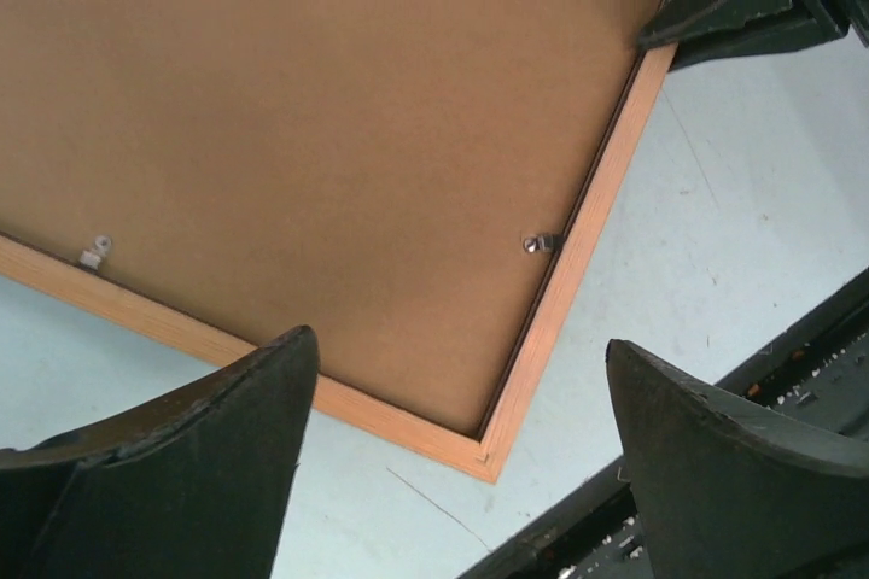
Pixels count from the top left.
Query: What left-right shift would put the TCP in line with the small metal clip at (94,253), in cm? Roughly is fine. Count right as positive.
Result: -17
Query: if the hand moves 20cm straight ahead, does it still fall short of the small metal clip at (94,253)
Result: No
